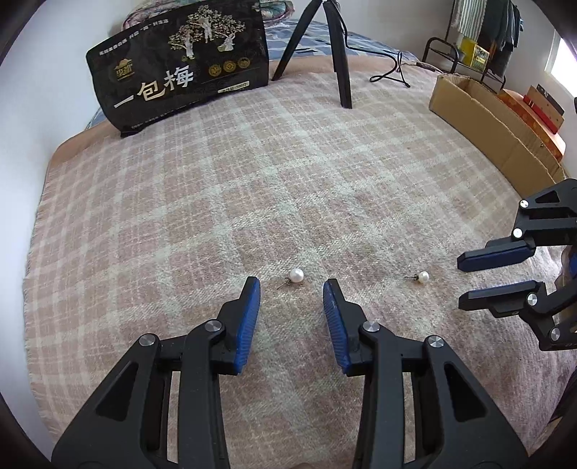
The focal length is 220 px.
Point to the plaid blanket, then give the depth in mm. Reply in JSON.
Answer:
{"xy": [253, 187], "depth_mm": 171}

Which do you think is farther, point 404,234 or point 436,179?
point 436,179

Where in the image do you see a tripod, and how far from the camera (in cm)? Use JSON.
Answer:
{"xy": [339, 53], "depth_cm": 21.1}

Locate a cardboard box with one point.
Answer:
(493,133)

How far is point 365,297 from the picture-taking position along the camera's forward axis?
0.127 m

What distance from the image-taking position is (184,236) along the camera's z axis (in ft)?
0.483

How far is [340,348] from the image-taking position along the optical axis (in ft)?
0.241

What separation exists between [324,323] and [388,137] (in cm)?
19.9

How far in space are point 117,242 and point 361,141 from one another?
244 mm

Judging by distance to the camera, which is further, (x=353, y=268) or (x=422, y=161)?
(x=422, y=161)

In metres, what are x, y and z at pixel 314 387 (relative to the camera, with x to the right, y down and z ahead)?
(0.014, 0.089, 0.100)

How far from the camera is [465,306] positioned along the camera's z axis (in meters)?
0.095

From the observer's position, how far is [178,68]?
0.646 ft

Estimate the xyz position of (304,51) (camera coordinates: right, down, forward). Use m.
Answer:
(0.039, -0.448, 0.433)

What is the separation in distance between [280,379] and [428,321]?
10.1 cm

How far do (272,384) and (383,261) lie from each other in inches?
4.11

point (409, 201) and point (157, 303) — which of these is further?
point (409, 201)

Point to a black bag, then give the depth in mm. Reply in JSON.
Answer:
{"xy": [179, 68], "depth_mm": 197}

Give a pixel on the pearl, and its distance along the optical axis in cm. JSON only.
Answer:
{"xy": [423, 277], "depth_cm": 13.3}

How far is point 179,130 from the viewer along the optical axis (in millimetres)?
219

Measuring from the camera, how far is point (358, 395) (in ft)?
0.313

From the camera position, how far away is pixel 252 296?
101mm
